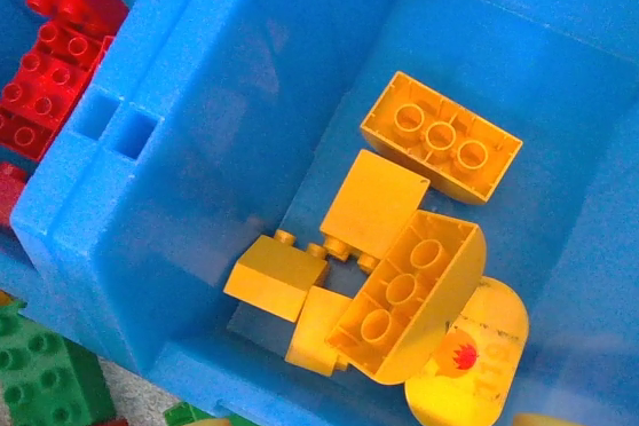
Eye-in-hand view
With the least rotation, the arm should get the green brick located at <57, 397> off the edge of the image. Should the camera yaw left or right?
right

Suppose the green brick located at <57, 397> gets carried past the yellow lego located at <413, 125> to its far side. Would it go left or right across the image?
right

Panning a tight window horizontally from the yellow lego located at <413, 125> toward the yellow brick located at <273, 275>: is that a pan to the left or right?
left

